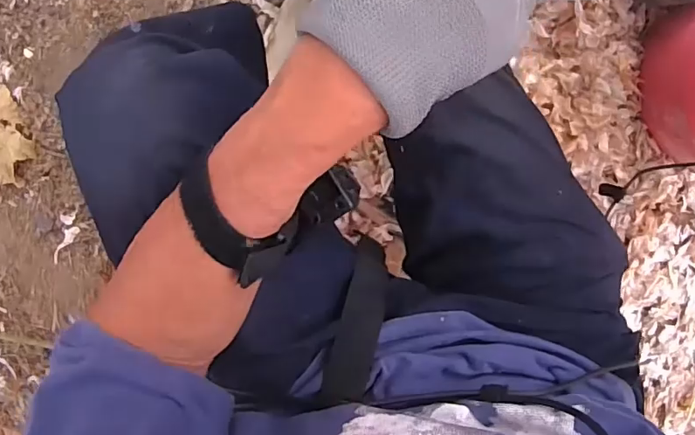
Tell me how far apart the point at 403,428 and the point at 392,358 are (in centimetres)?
11.2

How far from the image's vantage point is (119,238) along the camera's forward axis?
1.077ft

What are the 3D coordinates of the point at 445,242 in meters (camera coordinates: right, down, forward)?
(0.078, 0.021, 0.428)

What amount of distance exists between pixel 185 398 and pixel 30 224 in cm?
81.2

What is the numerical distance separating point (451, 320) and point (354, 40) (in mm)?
276

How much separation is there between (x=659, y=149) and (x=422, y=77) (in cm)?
67.2

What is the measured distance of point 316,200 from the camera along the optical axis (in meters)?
0.309

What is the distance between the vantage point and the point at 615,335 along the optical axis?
0.427 meters

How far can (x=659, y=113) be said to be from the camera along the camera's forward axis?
2.185 feet

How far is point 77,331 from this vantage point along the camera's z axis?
0.287 meters

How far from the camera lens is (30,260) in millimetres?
918

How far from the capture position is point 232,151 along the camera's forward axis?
0.253m

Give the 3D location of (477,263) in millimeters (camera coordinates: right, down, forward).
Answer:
(104, 38, 427)

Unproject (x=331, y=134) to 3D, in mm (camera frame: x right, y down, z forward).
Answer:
(-7, -34, 223)

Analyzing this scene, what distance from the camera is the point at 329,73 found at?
0.216 m

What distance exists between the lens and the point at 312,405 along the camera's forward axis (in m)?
0.412

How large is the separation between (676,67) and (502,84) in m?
0.384
